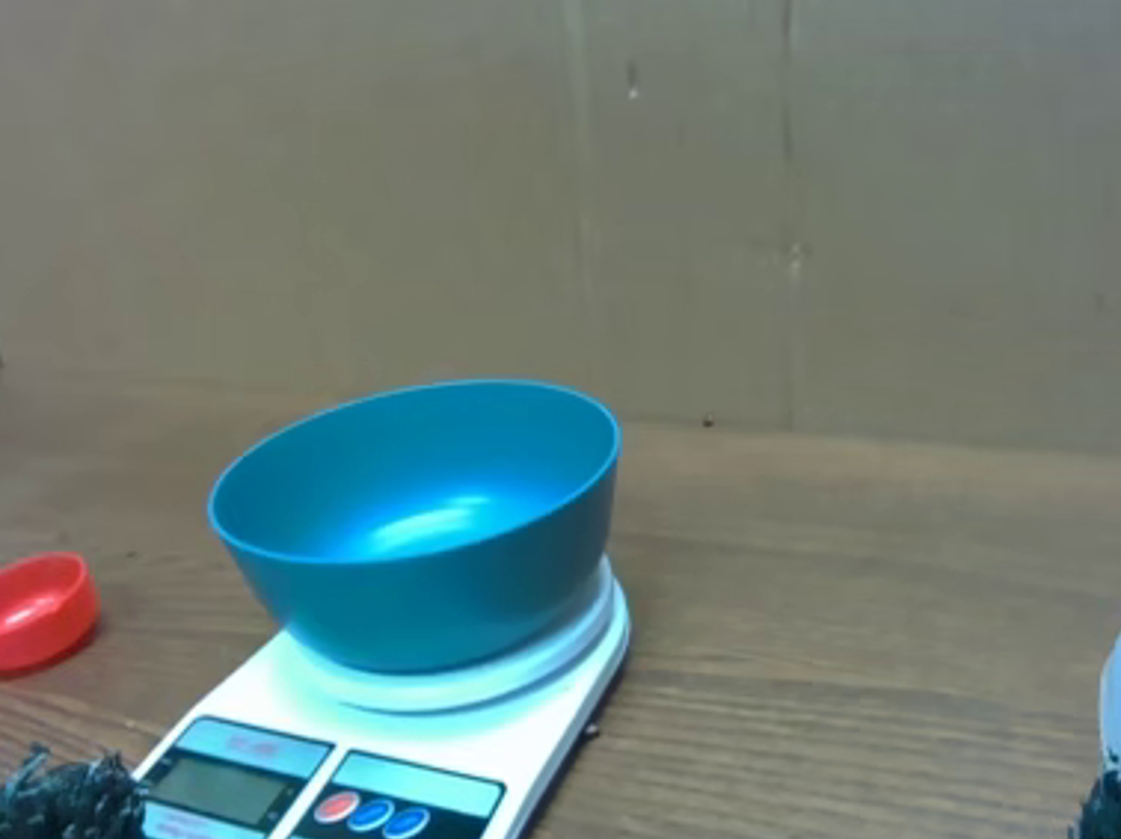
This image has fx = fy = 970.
- I'm wondering whether the blue bowl is less wide than 30cm. Yes or no?
- Yes.
- From where this photo was taken, how far away is the scoop at x=19, y=621? Measure in centimeters. A rough figure will do. Tell me briefly.
- Looks like 46cm.
- Q: distance between the blue bowl at x=407, y=514 and the white scale at x=342, y=781? Measure in centimeters. A rough figure will do. Tell me briefly.
- Best guess: 15cm.
